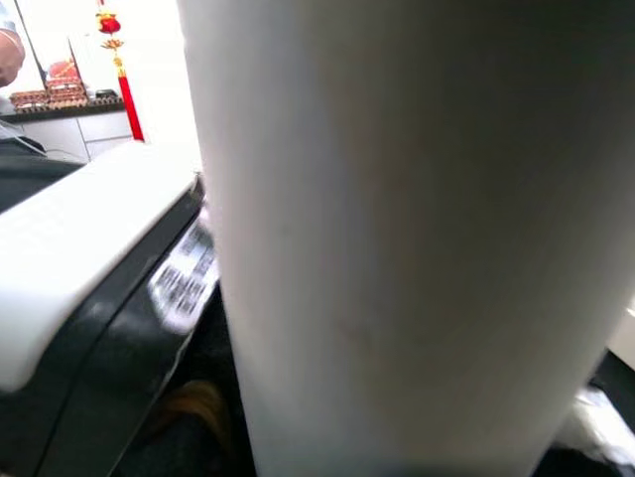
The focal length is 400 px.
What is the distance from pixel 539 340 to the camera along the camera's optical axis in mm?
41

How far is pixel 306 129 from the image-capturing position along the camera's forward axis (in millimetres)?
35

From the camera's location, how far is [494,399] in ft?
0.15

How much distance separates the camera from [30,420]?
6.1 centimetres

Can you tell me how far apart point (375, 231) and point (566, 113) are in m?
0.02

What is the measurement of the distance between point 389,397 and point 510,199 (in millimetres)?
24

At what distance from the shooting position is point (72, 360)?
6.3cm

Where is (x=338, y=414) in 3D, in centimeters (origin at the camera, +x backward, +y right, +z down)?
(-4.6, 0.2, 2.0)

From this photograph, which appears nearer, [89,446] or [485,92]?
[485,92]

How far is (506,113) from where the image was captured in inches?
1.29

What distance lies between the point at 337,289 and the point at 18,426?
0.187 ft

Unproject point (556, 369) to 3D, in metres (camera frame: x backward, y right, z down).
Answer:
(-0.045, 0.026, 0.015)

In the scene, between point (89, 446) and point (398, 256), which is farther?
point (89, 446)

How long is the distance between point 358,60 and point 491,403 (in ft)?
0.13

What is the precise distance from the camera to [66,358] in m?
0.06

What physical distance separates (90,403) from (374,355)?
4.8 centimetres

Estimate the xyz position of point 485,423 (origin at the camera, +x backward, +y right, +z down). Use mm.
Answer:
(-47, 19, 22)

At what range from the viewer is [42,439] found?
0.06 metres

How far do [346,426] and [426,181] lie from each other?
30 mm

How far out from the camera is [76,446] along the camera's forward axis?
0.06 m
